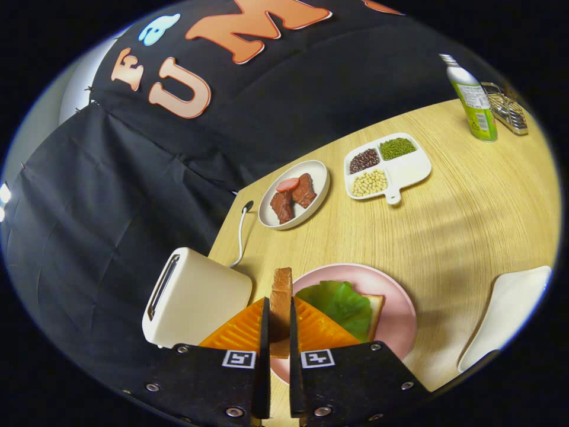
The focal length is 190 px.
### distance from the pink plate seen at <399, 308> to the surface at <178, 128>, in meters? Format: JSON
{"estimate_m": 1.061}

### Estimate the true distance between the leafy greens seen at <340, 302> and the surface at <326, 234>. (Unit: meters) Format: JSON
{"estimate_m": 0.154}

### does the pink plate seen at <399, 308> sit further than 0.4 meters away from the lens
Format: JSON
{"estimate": false}

